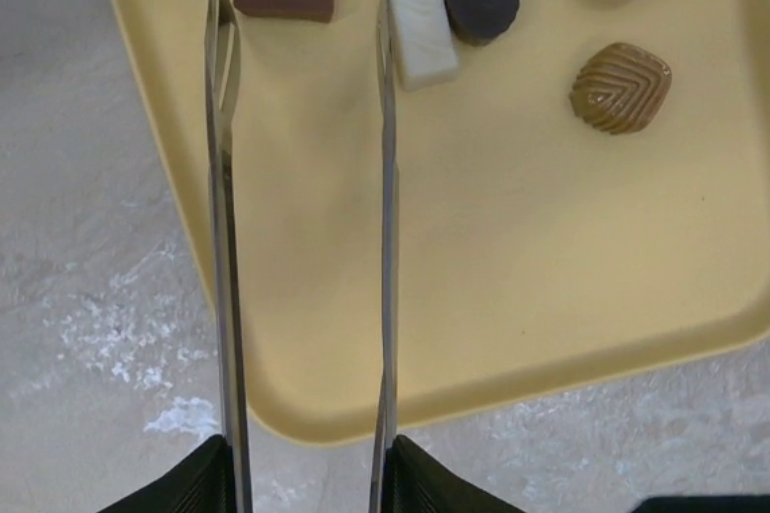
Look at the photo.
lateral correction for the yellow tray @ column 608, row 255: right
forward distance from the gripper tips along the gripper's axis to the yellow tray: 9 centimeters
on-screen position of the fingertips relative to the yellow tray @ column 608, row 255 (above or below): below
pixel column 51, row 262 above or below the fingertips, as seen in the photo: above
